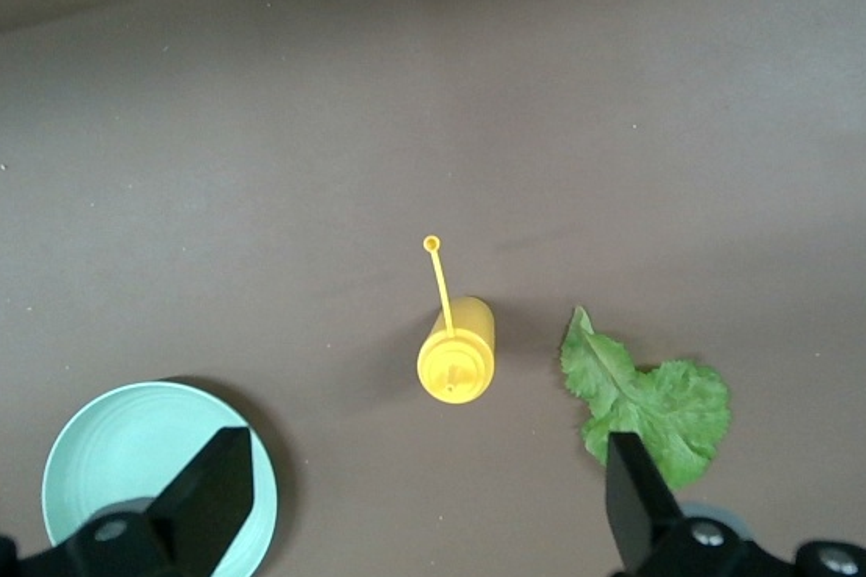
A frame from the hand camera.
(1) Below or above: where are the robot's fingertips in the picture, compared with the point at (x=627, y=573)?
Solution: Above.
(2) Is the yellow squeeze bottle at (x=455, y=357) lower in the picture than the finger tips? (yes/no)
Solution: No.
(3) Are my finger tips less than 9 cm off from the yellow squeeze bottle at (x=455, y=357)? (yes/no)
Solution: No.
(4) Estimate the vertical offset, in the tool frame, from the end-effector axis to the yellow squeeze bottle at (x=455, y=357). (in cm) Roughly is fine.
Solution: 4 cm down.
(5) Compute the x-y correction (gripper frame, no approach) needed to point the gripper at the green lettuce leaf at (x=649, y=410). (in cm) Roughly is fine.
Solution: 16 cm to the right, then 13 cm down.
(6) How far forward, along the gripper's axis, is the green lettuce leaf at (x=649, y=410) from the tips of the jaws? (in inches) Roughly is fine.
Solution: 12 in.
